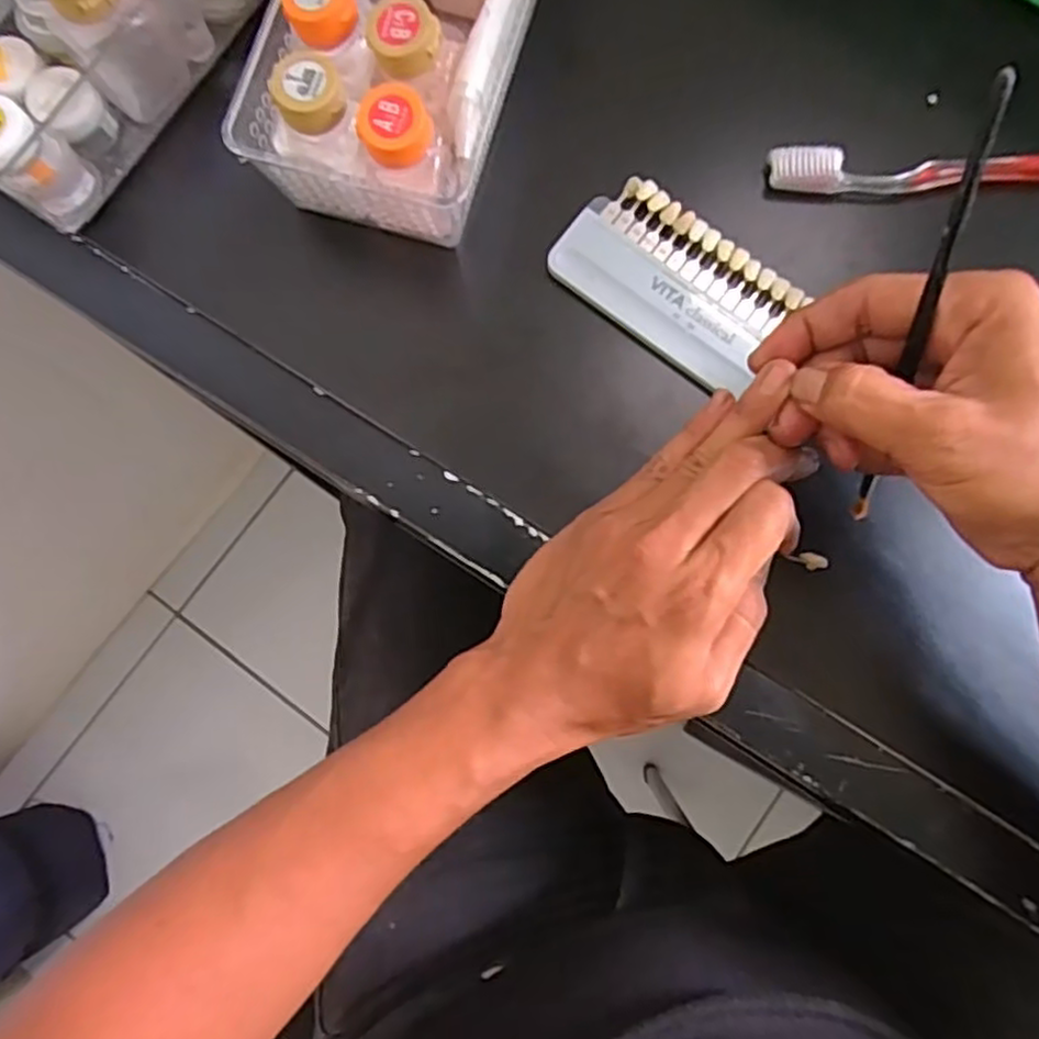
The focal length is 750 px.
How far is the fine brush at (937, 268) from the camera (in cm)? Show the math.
Opposite edges: (1012, 66), (855, 518)
True span parallel to the image plane ≈ 18.0 cm
Apparent span = √((1012 - 855)² + (518 - 66)²) = 478 px
Depth = focal length · true span / apparent span = 750 · 18.0 / 478 = 28.2 cm
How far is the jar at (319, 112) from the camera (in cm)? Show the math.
Opposite edges: (307, 51), (318, 164)
True span parallel to the image plane ≈ 5.1 cm
Apparent span = √((318 - 307)² + (164 - 51)²) = 114 px
Depth = focal length · true span / apparent span = 750 · 5.1 / 114 = 33.6 cm
